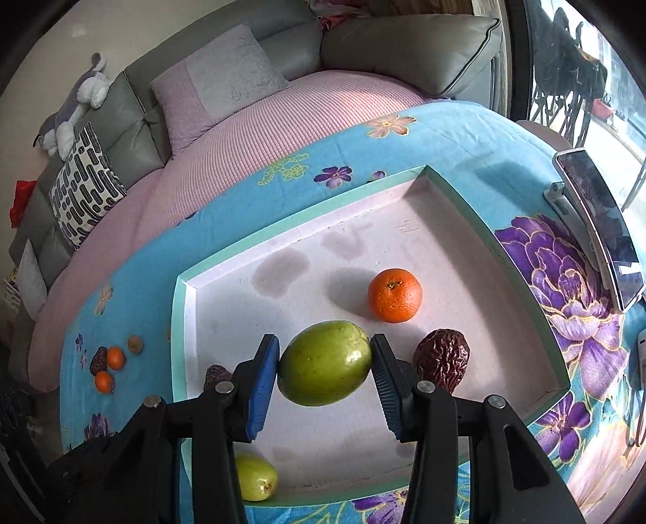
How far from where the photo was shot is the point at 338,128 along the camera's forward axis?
14.82 inches

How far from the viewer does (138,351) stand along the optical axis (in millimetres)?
255

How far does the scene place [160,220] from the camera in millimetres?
427

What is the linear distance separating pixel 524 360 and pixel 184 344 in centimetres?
30.2

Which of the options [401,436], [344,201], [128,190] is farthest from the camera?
[128,190]

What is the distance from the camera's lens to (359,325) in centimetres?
18.9

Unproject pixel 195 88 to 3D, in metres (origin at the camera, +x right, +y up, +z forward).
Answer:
(-0.375, 0.560, 0.503)

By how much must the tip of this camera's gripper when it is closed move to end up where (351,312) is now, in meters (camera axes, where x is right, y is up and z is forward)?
(0.022, 0.008, 0.067)

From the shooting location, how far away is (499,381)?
13.2 cm

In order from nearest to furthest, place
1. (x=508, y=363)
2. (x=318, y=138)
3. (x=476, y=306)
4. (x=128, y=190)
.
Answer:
(x=508, y=363) → (x=476, y=306) → (x=318, y=138) → (x=128, y=190)

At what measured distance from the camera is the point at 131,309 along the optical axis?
12.13 inches

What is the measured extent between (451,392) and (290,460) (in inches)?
5.04

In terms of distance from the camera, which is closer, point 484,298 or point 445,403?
point 445,403

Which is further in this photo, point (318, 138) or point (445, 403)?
point (318, 138)

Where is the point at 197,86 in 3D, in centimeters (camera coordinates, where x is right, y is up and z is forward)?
(-37.1, 56.6, 50.1)

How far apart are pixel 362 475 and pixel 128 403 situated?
12.01 inches

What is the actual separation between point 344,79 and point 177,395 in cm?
68.5

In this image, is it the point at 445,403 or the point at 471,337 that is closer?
the point at 445,403

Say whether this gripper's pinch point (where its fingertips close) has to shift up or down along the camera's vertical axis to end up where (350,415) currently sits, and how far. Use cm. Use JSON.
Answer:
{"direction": "down", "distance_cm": 6.3}

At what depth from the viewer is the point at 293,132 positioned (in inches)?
15.61

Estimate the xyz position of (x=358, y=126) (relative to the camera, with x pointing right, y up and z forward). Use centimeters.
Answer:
(5.8, 23.8, 33.7)

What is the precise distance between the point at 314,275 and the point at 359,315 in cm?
5.8

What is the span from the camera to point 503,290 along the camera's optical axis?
0.157 m

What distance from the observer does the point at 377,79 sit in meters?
0.420

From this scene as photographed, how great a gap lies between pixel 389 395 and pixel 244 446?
15.8 cm

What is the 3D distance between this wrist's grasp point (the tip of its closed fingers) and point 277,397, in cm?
8.7

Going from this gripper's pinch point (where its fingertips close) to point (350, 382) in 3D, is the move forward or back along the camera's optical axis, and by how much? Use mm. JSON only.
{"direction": "back", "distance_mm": 28}
